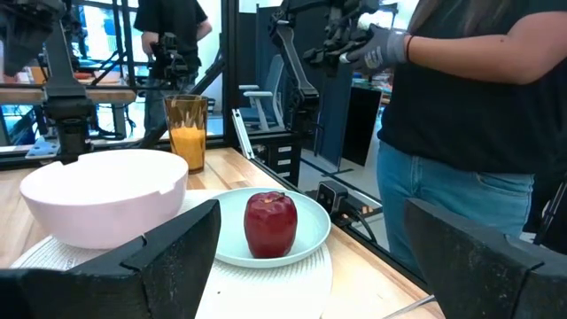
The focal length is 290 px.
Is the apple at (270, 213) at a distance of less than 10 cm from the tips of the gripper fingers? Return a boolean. False
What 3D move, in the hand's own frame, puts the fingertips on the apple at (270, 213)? Left: 2.8 cm, then down: 11.0 cm, then forward: 18.9 cm
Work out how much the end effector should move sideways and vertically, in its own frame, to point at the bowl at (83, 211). Left: 22.2 cm, then down: 9.3 cm
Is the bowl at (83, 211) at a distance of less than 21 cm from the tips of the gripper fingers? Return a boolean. False
